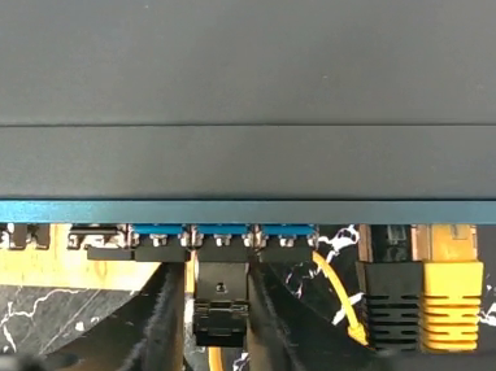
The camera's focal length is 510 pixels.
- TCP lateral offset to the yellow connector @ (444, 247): 53mm right
